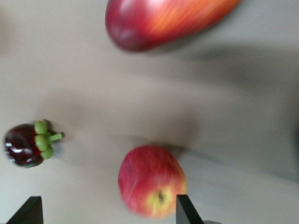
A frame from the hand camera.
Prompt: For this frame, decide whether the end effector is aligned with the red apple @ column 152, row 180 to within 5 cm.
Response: Yep.

